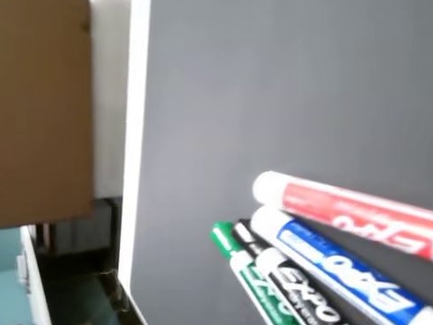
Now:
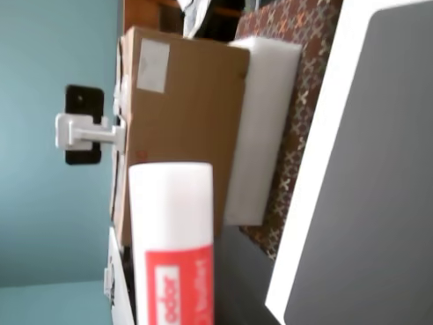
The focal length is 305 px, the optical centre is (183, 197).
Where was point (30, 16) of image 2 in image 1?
out of view
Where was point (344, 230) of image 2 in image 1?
[157, 184]
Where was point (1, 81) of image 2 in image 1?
out of view
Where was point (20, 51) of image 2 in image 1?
out of view
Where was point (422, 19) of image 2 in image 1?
out of view
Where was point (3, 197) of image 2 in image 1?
out of view
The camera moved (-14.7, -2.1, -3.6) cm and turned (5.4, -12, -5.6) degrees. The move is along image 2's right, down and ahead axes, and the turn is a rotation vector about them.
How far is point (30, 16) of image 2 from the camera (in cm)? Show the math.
In image 1: out of view, so can't triangulate
Depth: about 172.9 cm
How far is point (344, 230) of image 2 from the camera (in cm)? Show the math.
In image 1: (157, 184)
Lens distortion: small
Without the rotation = (157, 184) rotated by (-5.4, 12, 5.6) degrees = (221, 213)
Parallax in x = 221 - 344 = -123 px
Pixels from centre = 221 - 183 = 38 px
Depth = (focal length * move right - pixels from centre * move ahead) / parallax = (305 * (-14.7) - 38 * (-3.6)) / (-123) = (-4483.5 - (-136.8)) / (-123) = -4346.7 / (-123) = 35.3 cm
